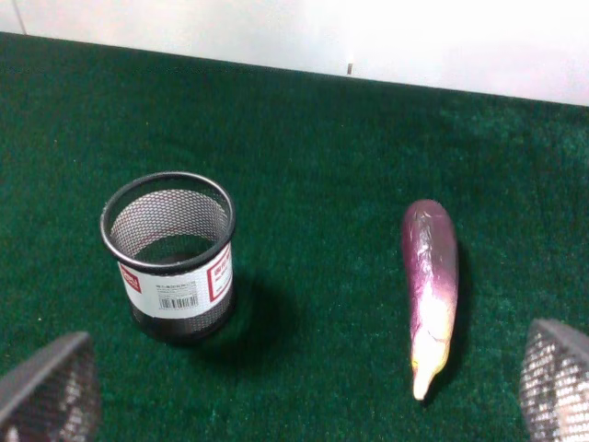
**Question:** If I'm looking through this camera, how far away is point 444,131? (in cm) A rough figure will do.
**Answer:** ~60 cm

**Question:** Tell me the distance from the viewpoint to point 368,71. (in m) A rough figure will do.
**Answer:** ~0.66 m

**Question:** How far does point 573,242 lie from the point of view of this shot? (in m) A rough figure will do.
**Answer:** ~0.50 m

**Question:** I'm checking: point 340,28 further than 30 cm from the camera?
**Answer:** yes

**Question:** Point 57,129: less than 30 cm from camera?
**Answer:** no

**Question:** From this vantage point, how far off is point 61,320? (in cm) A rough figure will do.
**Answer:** ~42 cm

